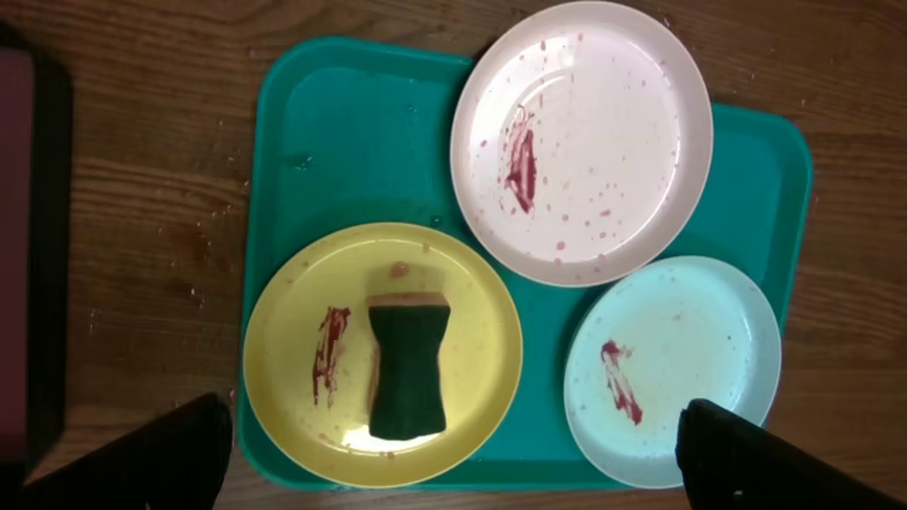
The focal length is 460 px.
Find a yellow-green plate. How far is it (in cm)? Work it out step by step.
Position in the image: (345, 269)
Edges: (244, 355), (522, 355)
Span in pixels = 522 - 244 = 278 px
True span ~ 18.7 cm
Depth = focal length * true span / span in pixels = 460 * 18.7 / 278 = 30.9 cm
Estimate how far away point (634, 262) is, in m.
0.33
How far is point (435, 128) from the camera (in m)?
0.31
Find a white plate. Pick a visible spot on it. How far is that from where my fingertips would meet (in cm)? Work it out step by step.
Where the fingertips would meet: pixel (451, 419), depth ~ 9.5 cm
White plate: pixel (584, 108), depth ~ 31.5 cm
Forward = object depth - fingertip depth = 31.5 - 9.5 = 22.0 cm
Right of the fingertips ~ 8.9 cm
Down from the fingertips ~ -13.6 cm
Distance = sqrt(forward**2 + right**2 + down**2) = sqrt(22.0**2 + 8.9**2 + (-13.6)**2) = 27.4 cm
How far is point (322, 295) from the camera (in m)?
0.31
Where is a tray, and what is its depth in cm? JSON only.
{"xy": [357, 101], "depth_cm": 30.2}
